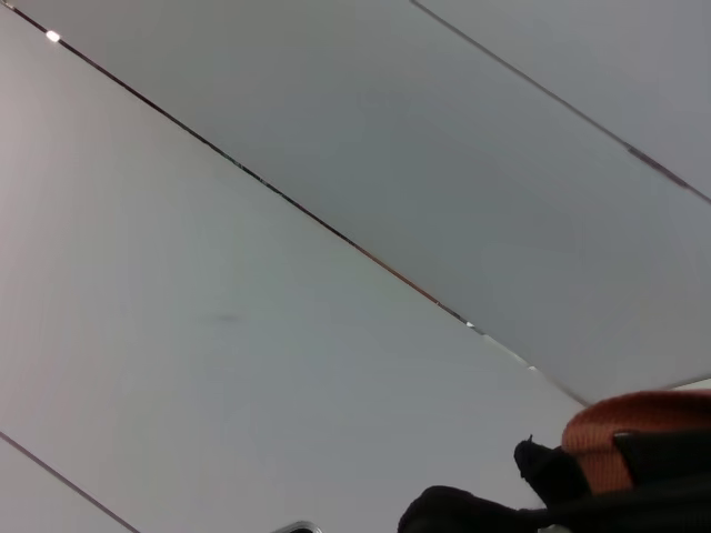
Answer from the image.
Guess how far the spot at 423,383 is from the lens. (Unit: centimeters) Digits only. 81.0
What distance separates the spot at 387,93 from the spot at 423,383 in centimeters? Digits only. 37.5
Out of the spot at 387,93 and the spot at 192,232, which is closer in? spot at 387,93
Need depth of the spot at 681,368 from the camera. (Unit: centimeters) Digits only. 65.4
